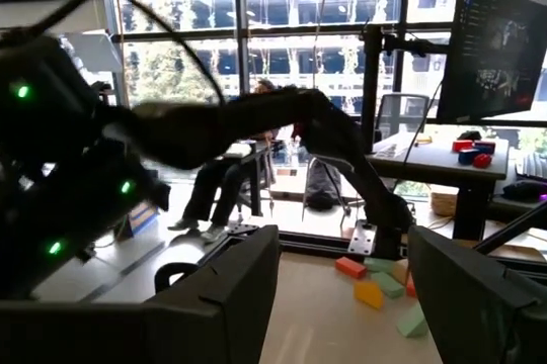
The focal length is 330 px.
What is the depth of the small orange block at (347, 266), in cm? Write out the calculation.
Actual size ≈ 6.7 cm
Endpoints: (335, 261), (365, 274)
Apparent size = √((365 − 335)² + (274 − 261)²) = 33 px
Distance = focal length × actual size / apparent size = 330 × 6.7 / 33 = 67.0 cm
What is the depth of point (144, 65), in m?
3.465
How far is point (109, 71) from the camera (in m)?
3.324
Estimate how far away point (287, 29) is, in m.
3.129
